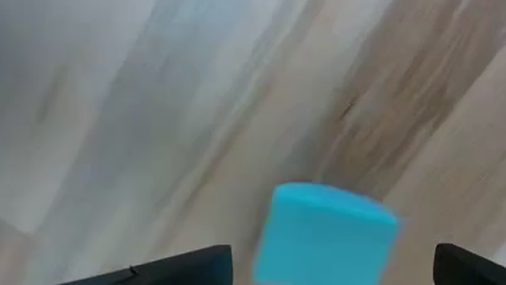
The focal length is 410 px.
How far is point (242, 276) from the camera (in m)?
0.139
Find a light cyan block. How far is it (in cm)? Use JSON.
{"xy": [326, 242], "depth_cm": 11.6}
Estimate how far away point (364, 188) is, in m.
0.132
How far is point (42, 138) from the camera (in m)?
0.122
